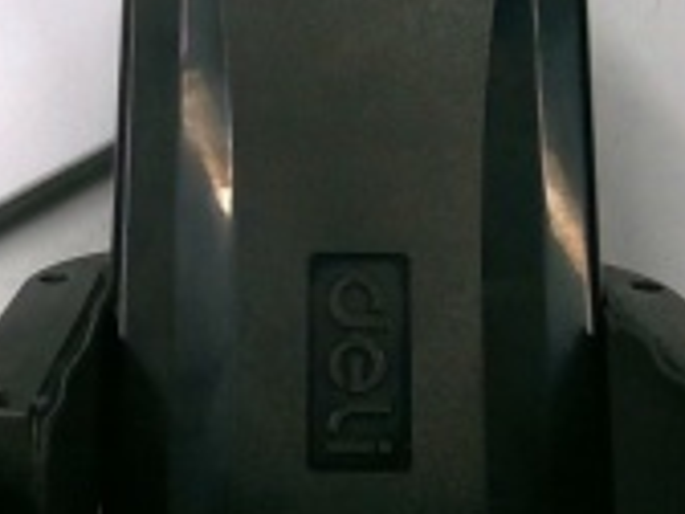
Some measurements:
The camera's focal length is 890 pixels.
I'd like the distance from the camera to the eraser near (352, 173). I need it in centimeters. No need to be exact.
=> ~8 centimeters.
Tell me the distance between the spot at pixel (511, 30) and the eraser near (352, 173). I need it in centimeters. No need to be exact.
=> ~2 centimeters.
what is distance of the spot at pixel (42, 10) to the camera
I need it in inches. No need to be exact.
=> ~5 inches.
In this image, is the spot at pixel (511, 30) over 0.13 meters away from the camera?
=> No.
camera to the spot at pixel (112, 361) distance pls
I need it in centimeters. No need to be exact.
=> ~8 centimeters.
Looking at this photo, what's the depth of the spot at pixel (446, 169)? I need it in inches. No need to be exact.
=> ~3 inches.
